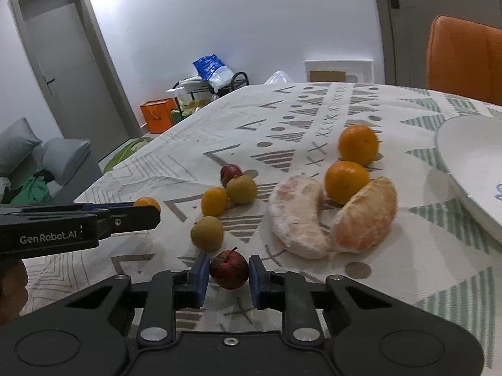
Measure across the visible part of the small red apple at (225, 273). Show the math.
Real size ≈ 1.9 cm
Edges: (214, 281), (245, 259)
Size in the image = √((245 − 214)² + (281 − 259)²) = 38 px
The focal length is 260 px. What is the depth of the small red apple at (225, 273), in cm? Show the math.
Distance = focal length × real size / size in the image = 260 × 1.9 / 38 = 13.0 cm
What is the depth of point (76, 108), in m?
2.124
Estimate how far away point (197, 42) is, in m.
1.805
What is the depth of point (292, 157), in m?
0.267
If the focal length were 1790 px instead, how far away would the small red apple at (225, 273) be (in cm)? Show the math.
Distance = focal length × real size / size in the image = 1790 × 1.9 / 38 = 89.5 cm
